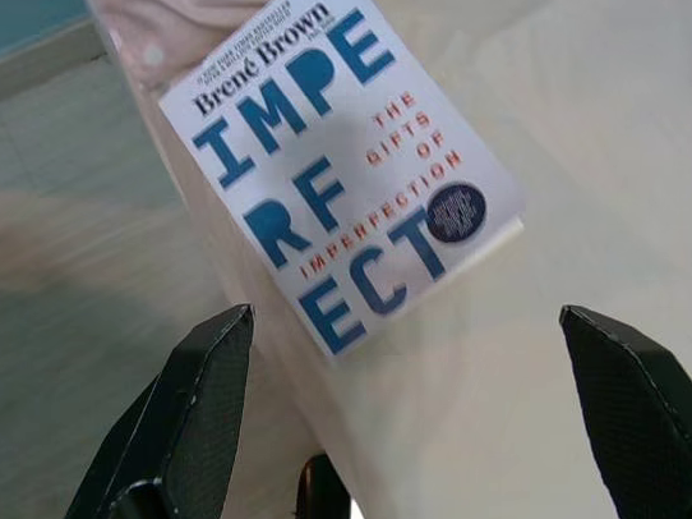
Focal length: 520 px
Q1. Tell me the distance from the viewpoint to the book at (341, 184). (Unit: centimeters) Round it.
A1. 26 cm

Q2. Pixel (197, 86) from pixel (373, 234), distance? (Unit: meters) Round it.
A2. 0.13 m

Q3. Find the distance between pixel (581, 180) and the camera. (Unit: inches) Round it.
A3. 10 in

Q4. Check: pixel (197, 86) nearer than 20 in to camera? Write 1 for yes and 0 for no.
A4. 1

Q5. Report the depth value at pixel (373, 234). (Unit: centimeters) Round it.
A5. 26 cm

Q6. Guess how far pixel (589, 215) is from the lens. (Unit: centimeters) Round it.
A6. 26 cm

